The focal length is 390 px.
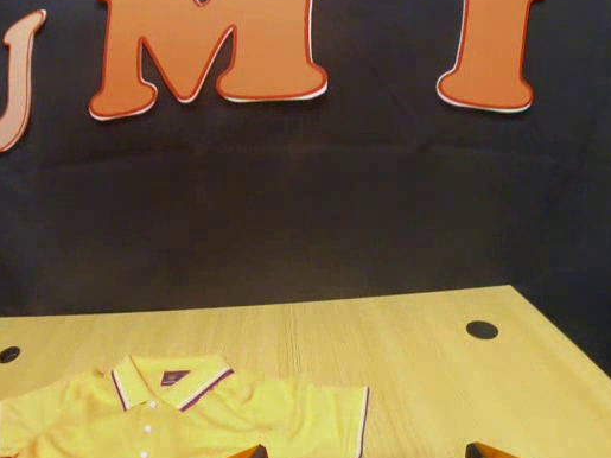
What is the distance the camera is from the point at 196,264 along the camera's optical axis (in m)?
0.595

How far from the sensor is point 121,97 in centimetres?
47.5

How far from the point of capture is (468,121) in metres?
0.507

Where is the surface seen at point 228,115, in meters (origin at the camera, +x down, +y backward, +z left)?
(-0.178, -0.499, 0.108)

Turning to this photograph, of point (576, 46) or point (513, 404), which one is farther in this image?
point (576, 46)

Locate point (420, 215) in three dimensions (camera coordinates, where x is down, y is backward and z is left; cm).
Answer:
(-2.7, -57.4, -17.6)

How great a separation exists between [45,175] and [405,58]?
1.886 ft

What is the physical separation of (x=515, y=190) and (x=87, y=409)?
711mm

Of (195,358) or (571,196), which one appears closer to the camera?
(195,358)

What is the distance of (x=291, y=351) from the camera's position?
493 millimetres

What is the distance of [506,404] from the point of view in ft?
1.135

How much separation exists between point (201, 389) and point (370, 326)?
268mm

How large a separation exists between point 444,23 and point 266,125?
0.984 ft

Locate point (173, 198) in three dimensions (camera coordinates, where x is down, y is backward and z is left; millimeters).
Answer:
(-56, -547, 196)

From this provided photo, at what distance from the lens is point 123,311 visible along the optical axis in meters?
0.624

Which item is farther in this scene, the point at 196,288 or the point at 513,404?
the point at 196,288

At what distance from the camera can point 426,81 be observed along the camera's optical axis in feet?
1.582

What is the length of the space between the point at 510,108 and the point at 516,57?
96 mm

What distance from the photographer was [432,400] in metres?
0.371

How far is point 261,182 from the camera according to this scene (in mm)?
542

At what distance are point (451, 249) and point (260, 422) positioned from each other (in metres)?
0.431
